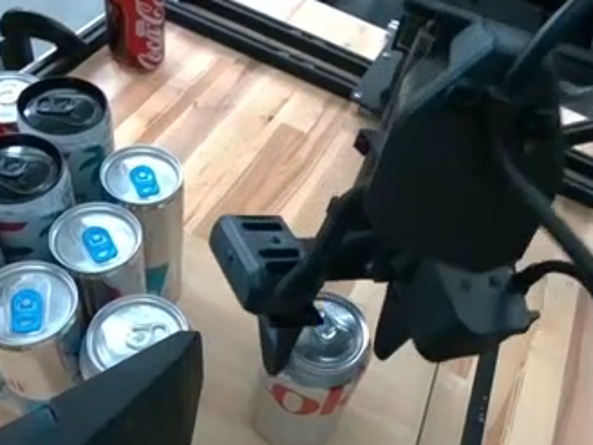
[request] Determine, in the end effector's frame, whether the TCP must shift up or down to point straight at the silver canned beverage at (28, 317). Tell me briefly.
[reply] You'd move down.
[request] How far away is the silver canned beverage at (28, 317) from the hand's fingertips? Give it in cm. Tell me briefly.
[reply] Around 25.9 cm, I'd say.
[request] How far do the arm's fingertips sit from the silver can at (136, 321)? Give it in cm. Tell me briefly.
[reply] Distance is 25.2 cm.
